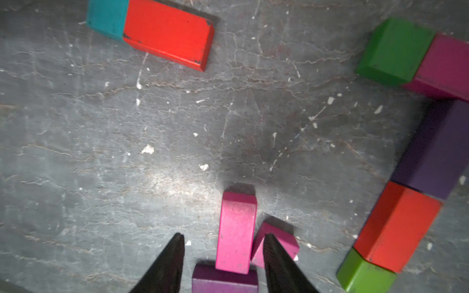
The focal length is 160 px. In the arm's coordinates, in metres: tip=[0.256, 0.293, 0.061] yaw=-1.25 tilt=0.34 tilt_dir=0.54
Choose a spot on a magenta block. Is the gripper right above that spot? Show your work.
Magenta block: at (238, 204)
Going straight down, the gripper lands at: (230, 207)
Error right in the picture ≈ 0.006 m
Error up in the picture ≈ 0.002 m
Picture right, in the arm's axes = (cos(yaw), sin(yaw)) = (cos(-1.25), sin(-1.25)) = (0.315, -0.949)
Picture up, in the arm's axes = (-sin(yaw), cos(yaw)) = (0.949, 0.315)
Move = error right × picture right + error up × picture up = 0.006 × (0.315, -0.949) + 0.002 × (0.949, 0.315) = (0.004, -0.005) m
Goal = tip + move = (0.256, 0.293) + (0.004, -0.005) = (0.260, 0.288) m
Distance to move = √(0.004² + (-0.005)²) = 0.006 m
Lined up (within 0.02 m)? 0.006 < 0.02, so yes
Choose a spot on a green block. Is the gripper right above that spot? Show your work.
Green block: at (399, 42)
Going straight down, the gripper lands at: (230, 207)
Error right in the picture ≈ 0.107 m
Error up in the picture ≈ 0.111 m
Picture right, in the arm's axes = (cos(yaw), sin(yaw)) = (cos(-1.25), sin(-1.25)) = (0.315, -0.949)
Picture up, in the arm's axes = (-sin(yaw), cos(yaw)) = (0.949, 0.315)
Move = error right × picture right + error up × picture up = 0.107 × (0.315, -0.949) + 0.111 × (0.949, 0.315) = (0.139, -0.067) m
Goal = tip + move = (0.256, 0.293) + (0.139, -0.067) = (0.395, 0.226) m
Distance to move = √(0.139² + (-0.067)²) = 0.154 m
Lined up (within 0.02 m)? 0.154 ≥ 0.02, so no
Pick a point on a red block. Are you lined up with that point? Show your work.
Red block: at (404, 213)
Going straight down, the gripper lands at: (230, 207)
Error right in the picture ≈ 0.129 m
Error up in the picture ≈ 0.001 m
Picture right, in the arm's axes = (cos(yaw), sin(yaw)) = (cos(-1.25), sin(-1.25)) = (0.315, -0.949)
Picture up, in the arm's axes = (-sin(yaw), cos(yaw)) = (0.949, 0.315)
Move = error right × picture right + error up × picture up = 0.129 × (0.315, -0.949) + 0.001 × (0.949, 0.315) = (0.042, -0.122) m
Goal = tip + move = (0.256, 0.293) + (0.042, -0.122) = (0.298, 0.171) m
Distance to move = √(0.042² + (-0.122)²) = 0.129 m
Lined up (within 0.02 m)? 0.129 ≥ 0.02, so no
